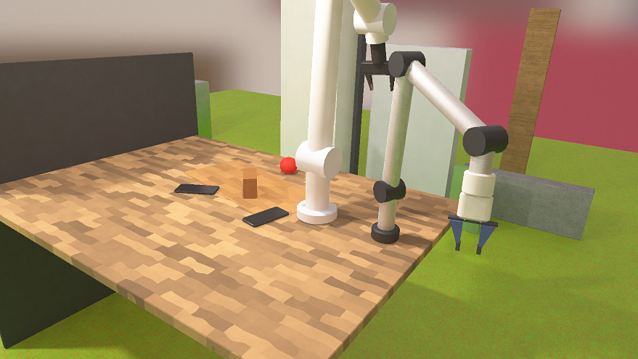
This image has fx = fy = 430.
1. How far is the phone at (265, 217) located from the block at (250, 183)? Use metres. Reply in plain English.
Going straight from the phone at (265, 217) to the block at (250, 183) covers 0.18 meters.
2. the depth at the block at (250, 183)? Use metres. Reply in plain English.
Along the camera's viewing axis, the block at (250, 183) is 1.47 meters out.
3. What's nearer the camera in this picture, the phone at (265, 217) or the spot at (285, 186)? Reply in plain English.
Of the spot at (285, 186) and the phone at (265, 217), the one nearer the lens is the phone at (265, 217).
